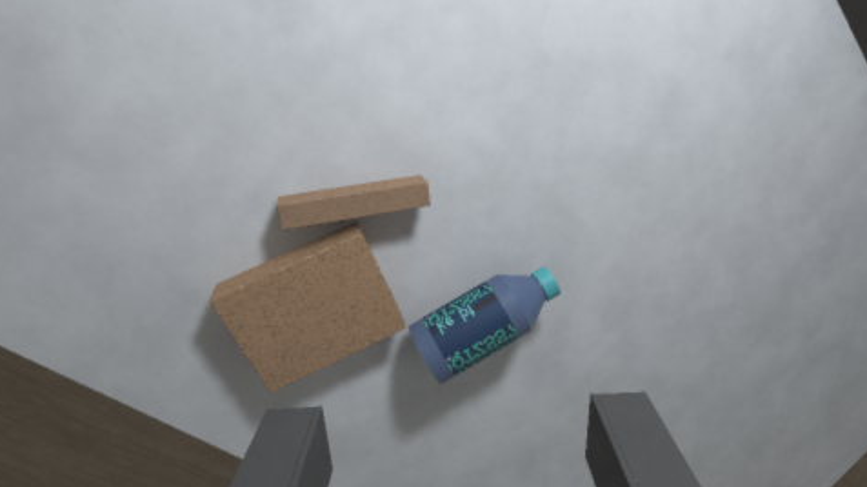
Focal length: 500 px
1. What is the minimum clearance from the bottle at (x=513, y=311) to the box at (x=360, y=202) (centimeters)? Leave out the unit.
9.1
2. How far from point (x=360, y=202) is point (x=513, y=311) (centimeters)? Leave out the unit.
15.8
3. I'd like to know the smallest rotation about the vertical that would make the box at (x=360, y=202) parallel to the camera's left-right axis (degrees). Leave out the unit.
6
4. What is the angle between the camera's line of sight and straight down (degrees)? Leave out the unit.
23
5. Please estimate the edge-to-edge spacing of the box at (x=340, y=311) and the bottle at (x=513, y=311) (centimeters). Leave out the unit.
0.6
